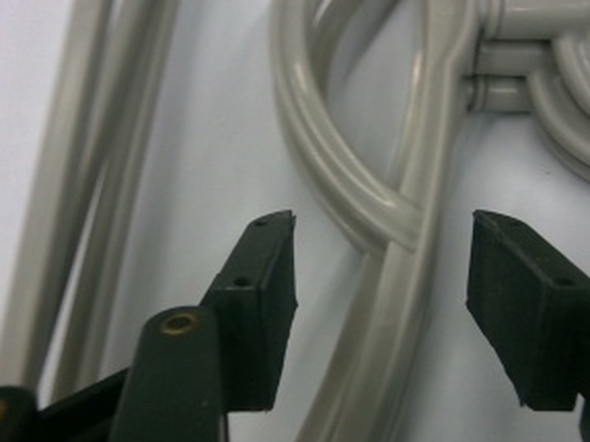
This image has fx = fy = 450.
**Is the separation between the surface at (438,89) and the camera under 14 cm? Reply YES or NO.**
YES.

**Roughly how far is the surface at (340,325) from the surface at (373,383) in the actual scene (centimetres)?**
2.7

**Give me the depth of the surface at (340,325). Use centimetres.**
13.2

